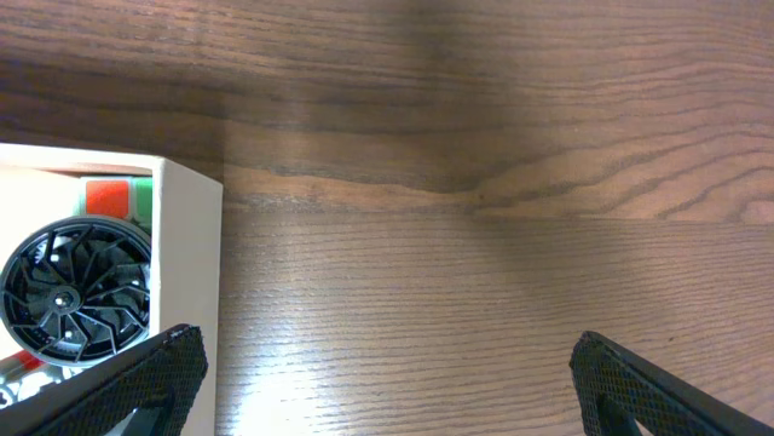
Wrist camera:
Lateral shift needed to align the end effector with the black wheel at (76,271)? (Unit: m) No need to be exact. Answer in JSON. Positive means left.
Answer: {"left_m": 0.10}
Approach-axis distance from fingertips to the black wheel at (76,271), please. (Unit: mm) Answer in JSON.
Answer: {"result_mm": 39}
